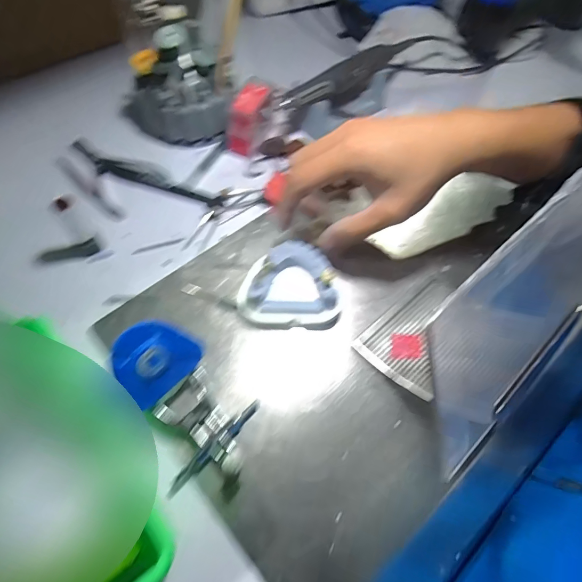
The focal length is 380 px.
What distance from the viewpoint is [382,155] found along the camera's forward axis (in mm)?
267

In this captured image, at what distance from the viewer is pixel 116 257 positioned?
13.13 inches

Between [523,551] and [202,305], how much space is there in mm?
275

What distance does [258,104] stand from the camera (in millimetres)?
378

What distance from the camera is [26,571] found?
0.601ft

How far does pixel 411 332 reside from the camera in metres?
0.299

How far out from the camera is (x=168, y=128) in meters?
0.385

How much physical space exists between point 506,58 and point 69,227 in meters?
0.575

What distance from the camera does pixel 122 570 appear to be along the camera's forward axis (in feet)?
0.664

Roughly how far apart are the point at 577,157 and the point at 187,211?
32.3cm

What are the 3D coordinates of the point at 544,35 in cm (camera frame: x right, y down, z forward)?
(35.0, -35.2, 52.1)

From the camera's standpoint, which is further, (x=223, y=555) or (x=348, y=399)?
(x=348, y=399)

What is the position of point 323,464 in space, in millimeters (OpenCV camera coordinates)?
(23, 121, 263)

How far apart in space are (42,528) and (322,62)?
0.582 m

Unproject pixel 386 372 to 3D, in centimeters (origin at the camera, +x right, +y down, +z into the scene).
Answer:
(7.1, 6.1, 28.1)

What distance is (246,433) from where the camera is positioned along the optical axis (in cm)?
27.0

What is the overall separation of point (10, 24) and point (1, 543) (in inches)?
20.21

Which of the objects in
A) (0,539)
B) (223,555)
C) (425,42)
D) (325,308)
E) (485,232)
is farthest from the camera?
(425,42)

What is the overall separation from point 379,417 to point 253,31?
21.76 inches

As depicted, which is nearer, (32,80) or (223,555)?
(223,555)

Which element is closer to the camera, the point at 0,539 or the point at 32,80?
the point at 0,539

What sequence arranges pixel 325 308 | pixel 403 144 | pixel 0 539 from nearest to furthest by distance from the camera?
pixel 0 539, pixel 403 144, pixel 325 308

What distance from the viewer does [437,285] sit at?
1.066 ft
